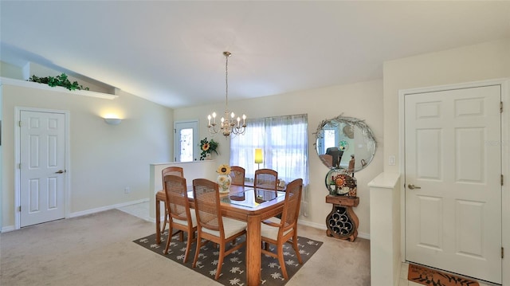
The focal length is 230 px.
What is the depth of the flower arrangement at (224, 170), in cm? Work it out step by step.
Edges: (216, 170), (231, 170)
Actual span ≈ 20.9 cm
Apparent span = 231 - 216 = 15 px
Distance from the camera = focal length · actual span / apparent span = 230 · 20.9 / 15 = 320.5 cm
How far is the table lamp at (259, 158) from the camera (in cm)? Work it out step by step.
Edges: (259, 148), (259, 169)
Actual span ≈ 36.2 cm
Apparent span = 169 - 148 = 21 px
Distance from the camera = focal length · actual span / apparent span = 230 · 36.2 / 21 = 396.5 cm
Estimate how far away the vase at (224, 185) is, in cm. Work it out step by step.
Edges: (224, 174), (224, 193)
Actual span ≈ 26.5 cm
Apparent span = 193 - 174 = 19 px
Distance from the camera = focal length · actual span / apparent span = 230 · 26.5 / 19 = 320.8 cm
